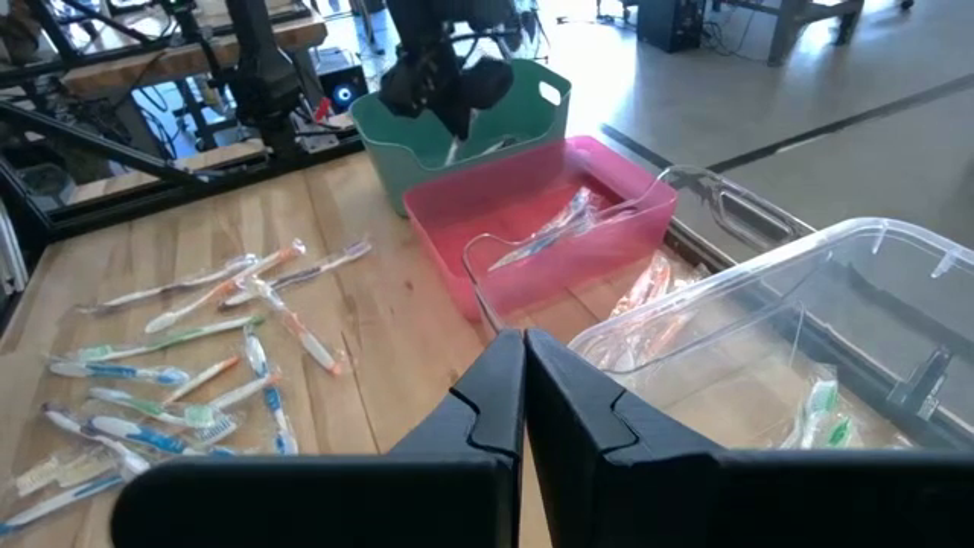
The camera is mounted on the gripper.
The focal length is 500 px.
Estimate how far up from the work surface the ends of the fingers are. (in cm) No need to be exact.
Roughly 27 cm

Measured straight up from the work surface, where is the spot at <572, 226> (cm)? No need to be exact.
Roughly 2 cm

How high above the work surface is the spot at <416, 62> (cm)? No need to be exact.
Roughly 18 cm

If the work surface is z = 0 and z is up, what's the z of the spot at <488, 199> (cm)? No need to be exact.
Roughly 2 cm

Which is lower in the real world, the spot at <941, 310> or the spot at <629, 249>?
The spot at <629, 249>

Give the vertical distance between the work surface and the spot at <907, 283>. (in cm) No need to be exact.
Roughly 12 cm

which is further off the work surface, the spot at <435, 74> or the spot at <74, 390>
The spot at <435, 74>

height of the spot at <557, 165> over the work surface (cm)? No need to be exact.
Roughly 3 cm

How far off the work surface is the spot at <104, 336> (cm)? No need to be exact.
Roughly 0 cm

